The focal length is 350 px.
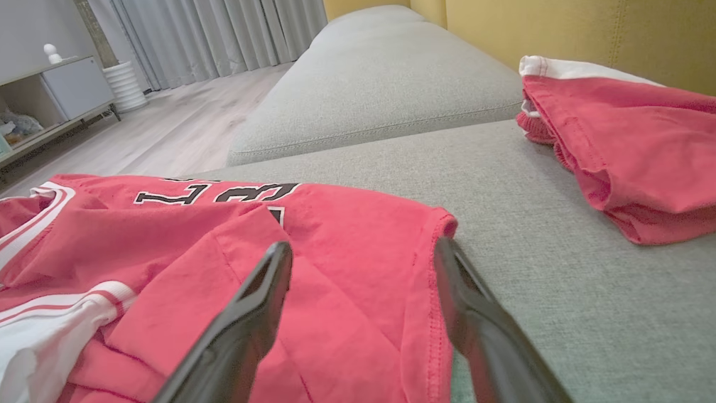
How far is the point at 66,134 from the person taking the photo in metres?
2.690

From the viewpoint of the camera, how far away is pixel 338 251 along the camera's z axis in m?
0.206

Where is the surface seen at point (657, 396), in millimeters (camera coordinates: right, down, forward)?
(113, 73, 124)

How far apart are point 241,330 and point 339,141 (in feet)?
1.670

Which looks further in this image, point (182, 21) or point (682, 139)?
point (182, 21)

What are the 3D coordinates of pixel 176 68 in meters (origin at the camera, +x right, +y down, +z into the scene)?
(-1.796, -1.313, 3.531)

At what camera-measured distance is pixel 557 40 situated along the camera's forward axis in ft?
1.823

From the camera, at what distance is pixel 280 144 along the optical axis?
0.575m

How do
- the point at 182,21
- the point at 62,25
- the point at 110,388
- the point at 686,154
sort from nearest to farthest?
the point at 110,388 → the point at 686,154 → the point at 62,25 → the point at 182,21

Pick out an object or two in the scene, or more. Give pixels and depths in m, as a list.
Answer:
- red hem (435, 380): 0.133 m

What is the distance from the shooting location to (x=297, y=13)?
3.312m

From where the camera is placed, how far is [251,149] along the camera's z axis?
585 millimetres

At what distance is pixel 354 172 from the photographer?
1.044 feet

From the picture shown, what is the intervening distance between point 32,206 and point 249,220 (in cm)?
22.5

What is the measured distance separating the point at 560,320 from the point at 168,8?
4063mm

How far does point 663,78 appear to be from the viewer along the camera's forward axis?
446mm

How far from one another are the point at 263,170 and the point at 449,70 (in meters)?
0.440

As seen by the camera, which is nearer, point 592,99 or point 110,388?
point 110,388
